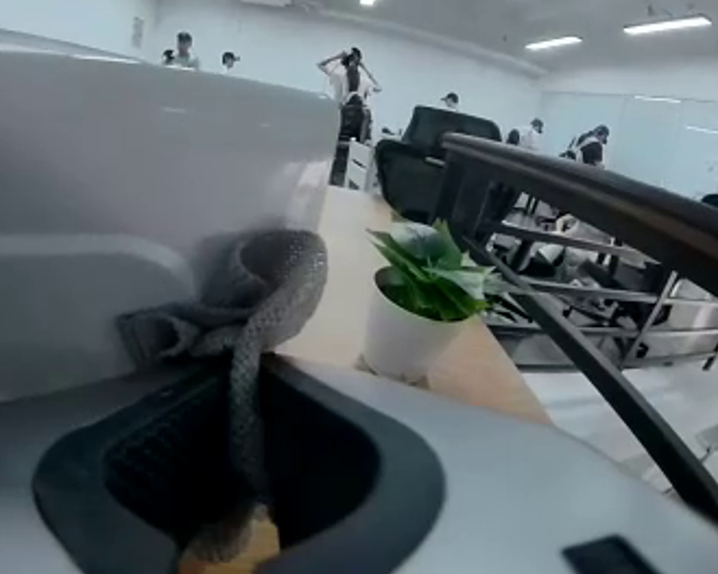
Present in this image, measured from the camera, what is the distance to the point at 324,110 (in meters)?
0.104

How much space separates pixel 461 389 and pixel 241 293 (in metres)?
0.366

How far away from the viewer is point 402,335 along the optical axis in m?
0.345

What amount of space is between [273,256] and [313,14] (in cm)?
593.4

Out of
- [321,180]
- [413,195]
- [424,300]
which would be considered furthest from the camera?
[413,195]

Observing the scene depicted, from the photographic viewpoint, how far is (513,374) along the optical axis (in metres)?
0.462

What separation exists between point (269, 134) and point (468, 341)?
466mm

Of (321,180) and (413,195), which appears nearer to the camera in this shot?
(321,180)

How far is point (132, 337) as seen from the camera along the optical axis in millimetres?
92

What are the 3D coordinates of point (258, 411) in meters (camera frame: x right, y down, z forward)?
(-0.028, 0.039, 0.098)

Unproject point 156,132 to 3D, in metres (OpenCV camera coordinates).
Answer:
(-0.056, -0.042, 0.073)

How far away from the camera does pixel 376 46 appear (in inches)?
180.23

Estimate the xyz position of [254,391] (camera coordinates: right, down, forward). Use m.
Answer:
(-0.029, 0.032, 0.097)

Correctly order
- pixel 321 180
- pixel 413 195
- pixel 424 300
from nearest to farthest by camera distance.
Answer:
pixel 321 180 < pixel 424 300 < pixel 413 195

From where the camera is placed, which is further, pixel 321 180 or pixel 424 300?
pixel 424 300

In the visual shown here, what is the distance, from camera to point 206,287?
10.2 centimetres

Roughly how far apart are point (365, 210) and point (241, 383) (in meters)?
1.039

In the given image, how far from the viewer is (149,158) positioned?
75 mm

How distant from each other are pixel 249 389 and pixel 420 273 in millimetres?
245

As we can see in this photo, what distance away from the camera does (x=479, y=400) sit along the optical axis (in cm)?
40.3

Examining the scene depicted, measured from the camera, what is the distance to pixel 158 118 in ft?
0.236

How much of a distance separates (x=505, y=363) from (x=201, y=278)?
469mm
